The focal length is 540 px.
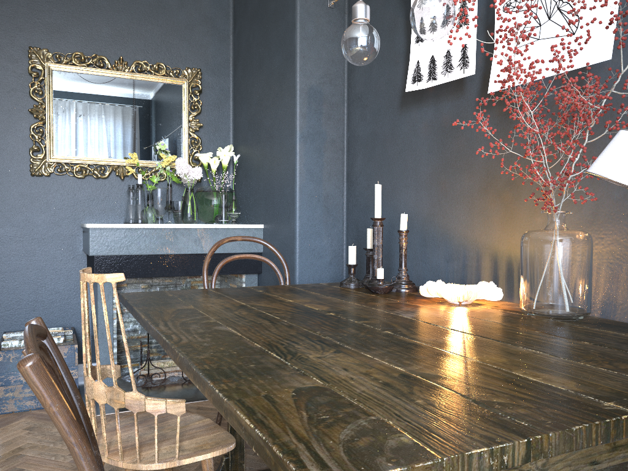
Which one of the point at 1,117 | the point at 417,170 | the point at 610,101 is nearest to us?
the point at 610,101

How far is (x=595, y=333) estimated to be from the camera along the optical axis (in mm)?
1256

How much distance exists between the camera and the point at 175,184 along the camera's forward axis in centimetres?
368

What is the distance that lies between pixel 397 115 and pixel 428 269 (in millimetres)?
745

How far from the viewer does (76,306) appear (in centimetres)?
343

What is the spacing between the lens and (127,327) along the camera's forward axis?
3.53m

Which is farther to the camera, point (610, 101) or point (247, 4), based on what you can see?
point (247, 4)

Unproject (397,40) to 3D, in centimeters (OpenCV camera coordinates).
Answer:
(39, -95, 255)

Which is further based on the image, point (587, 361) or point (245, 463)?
point (245, 463)

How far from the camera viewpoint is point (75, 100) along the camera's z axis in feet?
11.1

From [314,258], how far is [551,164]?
4.70ft

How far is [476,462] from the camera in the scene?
60 cm

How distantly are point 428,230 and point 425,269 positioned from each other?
170 mm

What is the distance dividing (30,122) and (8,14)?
63cm

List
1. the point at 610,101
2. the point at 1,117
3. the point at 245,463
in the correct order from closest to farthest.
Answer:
the point at 610,101
the point at 245,463
the point at 1,117

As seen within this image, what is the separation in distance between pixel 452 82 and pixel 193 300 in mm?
1341

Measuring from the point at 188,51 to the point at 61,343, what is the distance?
205 cm

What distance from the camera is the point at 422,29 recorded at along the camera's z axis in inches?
51.3

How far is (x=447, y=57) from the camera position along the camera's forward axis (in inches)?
82.0

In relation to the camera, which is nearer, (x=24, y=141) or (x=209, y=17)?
(x=24, y=141)

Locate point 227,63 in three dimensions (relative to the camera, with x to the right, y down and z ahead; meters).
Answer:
(-0.60, -1.26, 3.81)

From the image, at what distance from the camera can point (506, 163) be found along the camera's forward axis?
1945 mm

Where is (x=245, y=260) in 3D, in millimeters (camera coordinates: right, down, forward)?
(-418, 102, 3296)
